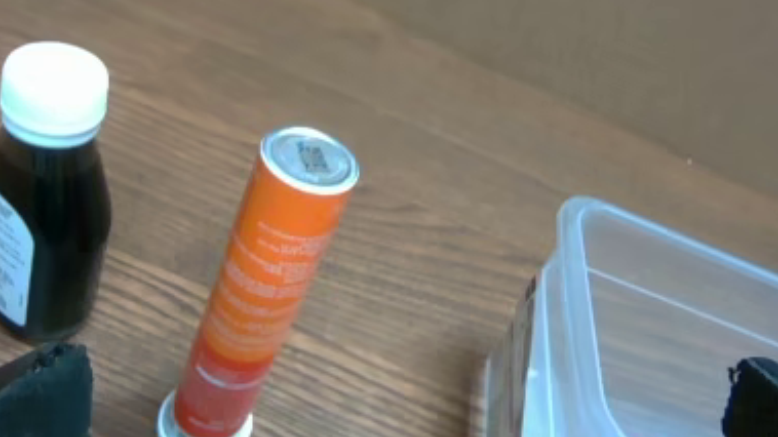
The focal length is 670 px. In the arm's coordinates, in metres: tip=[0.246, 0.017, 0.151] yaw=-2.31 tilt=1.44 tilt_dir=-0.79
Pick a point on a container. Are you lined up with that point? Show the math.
Container: at (647, 308)
Going straight down, the gripper lands: below the picture
Error right in the picture ≈ 0.152 m
Error up in the picture ≈ 0.144 m
Picture right, in the arm's axes = (cos(yaw), sin(yaw)) = (cos(-2.31), sin(-2.31)) = (-0.674, -0.739)
Picture up, in the arm's axes = (-sin(yaw), cos(yaw)) = (0.739, -0.674)
Move = error right × picture right + error up × picture up = 0.152 × (-0.674, -0.739) + 0.144 × (0.739, -0.674) = (0.004, -0.209) m
Target = tip + move = (0.246, 0.017) + (0.004, -0.209) = (0.250, -0.192) m
Distance to move = √(0.004² + (-0.209)²) = 0.209 m
Lined up (within 0.02 m)? 0.209 ≥ 0.02, so no
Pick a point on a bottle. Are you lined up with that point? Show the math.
Bottle: at (42, 208)
Going straight down, the gripper lands: below the picture
Error right in the picture ≈ -0.088 m
Error up in the picture ≈ 0.107 m
Picture right, in the arm's axes = (cos(yaw), sin(yaw)) = (cos(-2.31), sin(-2.31)) = (-0.674, -0.739)
Picture up, in the arm's axes = (-sin(yaw), cos(yaw)) = (0.739, -0.674)
Move = error right × picture right + error up × picture up = -0.088 × (-0.674, -0.739) + 0.107 × (0.739, -0.674) = (0.138, -0.007) m
Target = tip + move = (0.246, 0.017) + (0.138, -0.007) = (0.384, 0.010) m
Distance to move = √(0.138² + (-0.007)²) = 0.138 m
Lined up (within 0.02 m)? 0.138 ≥ 0.02, so no
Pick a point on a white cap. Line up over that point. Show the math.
White cap: at (56, 74)
Going straight down, the gripper lands: below the picture
Error right in the picture ≈ -0.094 m
Error up in the picture ≈ 0.121 m
Picture right, in the arm's axes = (cos(yaw), sin(yaw)) = (cos(-2.31), sin(-2.31)) = (-0.674, -0.739)
Picture up, in the arm's axes = (-sin(yaw), cos(yaw)) = (0.739, -0.674)
Move = error right × picture right + error up × picture up = -0.094 × (-0.674, -0.739) + 0.121 × (0.739, -0.674) = (0.153, -0.012) m
Target = tip + move = (0.246, 0.017) + (0.153, -0.012) = (0.399, 0.005) m
Distance to move = √(0.153² + (-0.012)²) = 0.153 m
Lined up before the move (within 0.02 m)? 0.153 ≥ 0.02, so no
